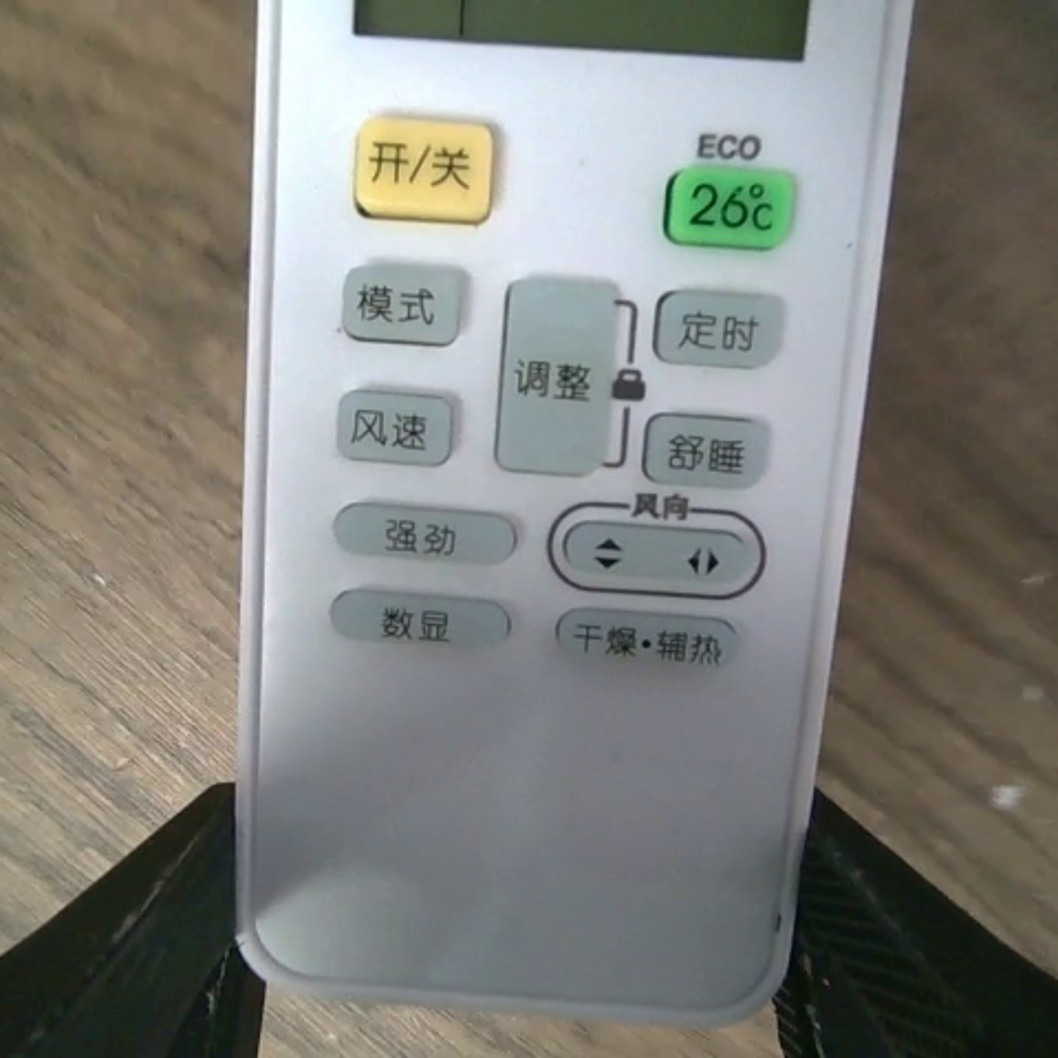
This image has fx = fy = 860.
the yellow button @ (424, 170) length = 0.5 in
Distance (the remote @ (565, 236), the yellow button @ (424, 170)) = 0.5 in
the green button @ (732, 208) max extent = 0.4 in
